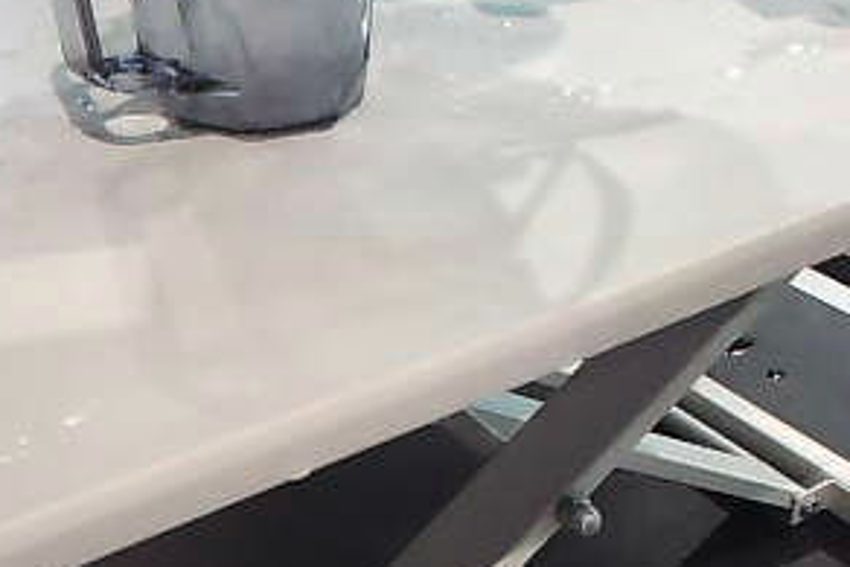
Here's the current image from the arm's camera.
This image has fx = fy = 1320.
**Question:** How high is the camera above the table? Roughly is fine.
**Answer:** approx. 154 millimetres

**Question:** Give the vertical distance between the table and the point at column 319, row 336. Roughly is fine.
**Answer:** approx. 0 millimetres

